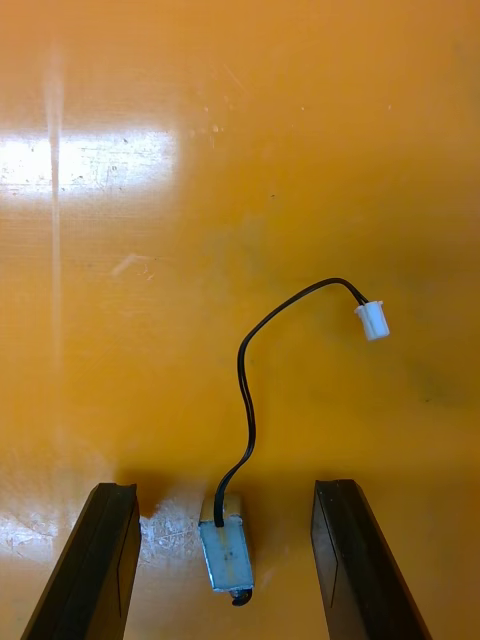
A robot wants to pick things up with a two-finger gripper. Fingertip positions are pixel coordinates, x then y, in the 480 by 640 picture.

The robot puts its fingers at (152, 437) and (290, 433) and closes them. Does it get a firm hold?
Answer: No

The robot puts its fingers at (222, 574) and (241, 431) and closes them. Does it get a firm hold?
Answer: No

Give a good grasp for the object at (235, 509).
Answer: [[163, 528], [295, 522]]

